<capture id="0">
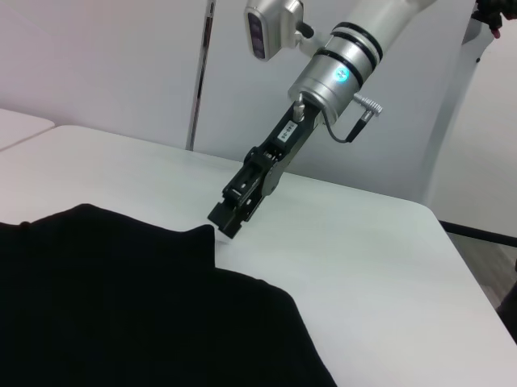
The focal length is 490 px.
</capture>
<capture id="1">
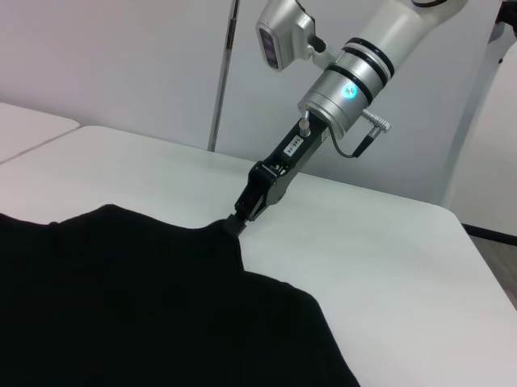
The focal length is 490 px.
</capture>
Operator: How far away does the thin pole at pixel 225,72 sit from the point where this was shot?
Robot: It's 72.4 cm away.
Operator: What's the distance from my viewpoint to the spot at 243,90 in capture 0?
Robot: I'd say 72.6 cm.
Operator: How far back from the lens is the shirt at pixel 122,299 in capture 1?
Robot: It's roughly 37.1 cm from the lens.
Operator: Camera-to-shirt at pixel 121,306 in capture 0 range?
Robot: It's about 36.4 cm away.
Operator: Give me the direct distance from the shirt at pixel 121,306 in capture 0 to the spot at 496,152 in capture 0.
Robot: Straight line: 199.5 cm.
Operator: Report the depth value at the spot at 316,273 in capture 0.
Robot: That's 47.7 cm.
